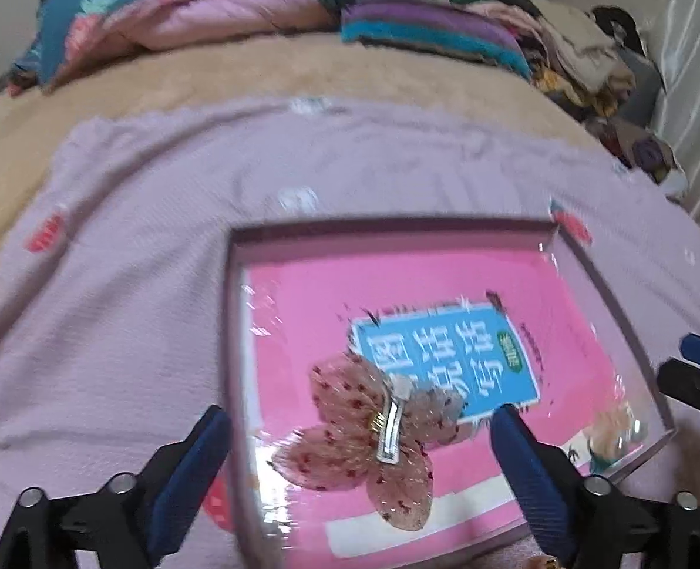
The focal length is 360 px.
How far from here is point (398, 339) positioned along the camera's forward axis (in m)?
0.24

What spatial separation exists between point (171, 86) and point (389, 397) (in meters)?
0.70

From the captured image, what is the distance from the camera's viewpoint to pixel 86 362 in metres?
0.19

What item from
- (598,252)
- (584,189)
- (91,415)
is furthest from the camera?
(584,189)

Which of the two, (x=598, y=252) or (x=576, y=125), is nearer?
(x=598, y=252)

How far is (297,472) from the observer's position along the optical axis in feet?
0.58

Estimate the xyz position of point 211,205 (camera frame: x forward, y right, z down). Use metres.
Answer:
(0.300, -0.123, -0.072)

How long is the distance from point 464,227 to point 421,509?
0.22 m

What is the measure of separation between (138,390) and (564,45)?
1.85 meters

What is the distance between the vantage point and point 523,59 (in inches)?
36.23

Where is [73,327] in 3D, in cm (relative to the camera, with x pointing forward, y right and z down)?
(20.0, -19.6, 2.5)

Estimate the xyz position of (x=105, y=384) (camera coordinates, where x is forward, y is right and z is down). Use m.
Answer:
(0.185, -0.156, 0.059)

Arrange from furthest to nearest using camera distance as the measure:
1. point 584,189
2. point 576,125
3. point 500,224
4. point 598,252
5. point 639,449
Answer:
point 576,125 → point 584,189 → point 598,252 → point 500,224 → point 639,449

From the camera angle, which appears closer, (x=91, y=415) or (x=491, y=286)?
(x=91, y=415)

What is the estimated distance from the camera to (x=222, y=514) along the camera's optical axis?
157 millimetres

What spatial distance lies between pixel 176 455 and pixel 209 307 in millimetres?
170

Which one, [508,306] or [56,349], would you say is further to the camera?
[508,306]

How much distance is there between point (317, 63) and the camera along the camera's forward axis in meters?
0.67

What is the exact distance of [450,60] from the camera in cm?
87.5

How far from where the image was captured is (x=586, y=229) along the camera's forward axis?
37.0cm

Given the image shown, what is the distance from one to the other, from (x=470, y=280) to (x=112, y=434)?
285mm

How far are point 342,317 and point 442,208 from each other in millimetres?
167

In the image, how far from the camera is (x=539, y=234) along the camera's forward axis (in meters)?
0.32
